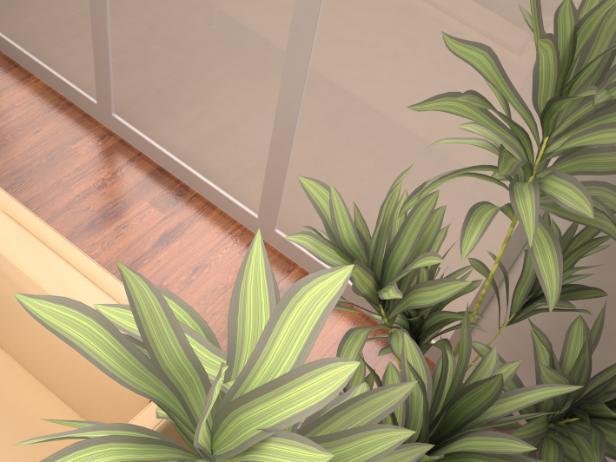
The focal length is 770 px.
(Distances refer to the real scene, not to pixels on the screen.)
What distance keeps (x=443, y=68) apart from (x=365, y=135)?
1.50ft

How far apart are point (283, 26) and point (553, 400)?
163cm

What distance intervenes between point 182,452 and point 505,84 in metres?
1.11

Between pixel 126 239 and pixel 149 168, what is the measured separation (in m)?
0.45

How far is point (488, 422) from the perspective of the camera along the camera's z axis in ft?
5.20

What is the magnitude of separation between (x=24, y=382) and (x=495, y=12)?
187 centimetres

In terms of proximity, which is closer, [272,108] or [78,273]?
[78,273]

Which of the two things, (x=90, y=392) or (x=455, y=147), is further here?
(x=455, y=147)

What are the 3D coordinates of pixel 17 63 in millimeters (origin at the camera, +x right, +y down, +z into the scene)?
(-1510, -866, 4074)

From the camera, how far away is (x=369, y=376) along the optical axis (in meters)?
2.32

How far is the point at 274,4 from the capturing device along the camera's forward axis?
273 cm

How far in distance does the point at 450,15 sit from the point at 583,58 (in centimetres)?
72

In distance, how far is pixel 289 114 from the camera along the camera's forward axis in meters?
2.98

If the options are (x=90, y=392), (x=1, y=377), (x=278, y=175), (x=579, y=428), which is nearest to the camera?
(x=579, y=428)

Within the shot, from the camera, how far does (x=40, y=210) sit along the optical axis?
349cm

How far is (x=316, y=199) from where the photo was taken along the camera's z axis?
187cm

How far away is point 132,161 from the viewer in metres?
3.77

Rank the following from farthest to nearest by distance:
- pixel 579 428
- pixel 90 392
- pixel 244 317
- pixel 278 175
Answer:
1. pixel 278 175
2. pixel 90 392
3. pixel 579 428
4. pixel 244 317

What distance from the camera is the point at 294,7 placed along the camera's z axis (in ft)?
8.77

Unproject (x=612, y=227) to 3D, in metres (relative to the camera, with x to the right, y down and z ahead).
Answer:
(0.73, -0.01, 1.83)

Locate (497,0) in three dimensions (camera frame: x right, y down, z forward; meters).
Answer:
(0.53, -0.64, 2.20)

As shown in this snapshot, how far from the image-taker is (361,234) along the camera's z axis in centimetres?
190

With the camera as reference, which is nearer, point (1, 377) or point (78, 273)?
point (78, 273)
